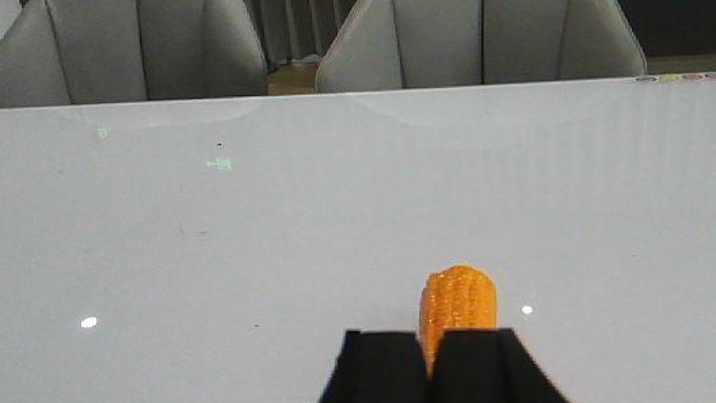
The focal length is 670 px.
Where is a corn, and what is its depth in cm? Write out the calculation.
Location: (460, 301)
Edge pixels: (419, 320), (496, 320)
Span in the image = 496 - 419 = 77 px
True span ≈ 4.4 cm
Depth = focal length × true span / span in the image = 670 × 4.4 / 77 = 38.3 cm
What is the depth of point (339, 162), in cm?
70.1
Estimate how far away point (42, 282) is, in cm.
52.2
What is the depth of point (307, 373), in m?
0.401
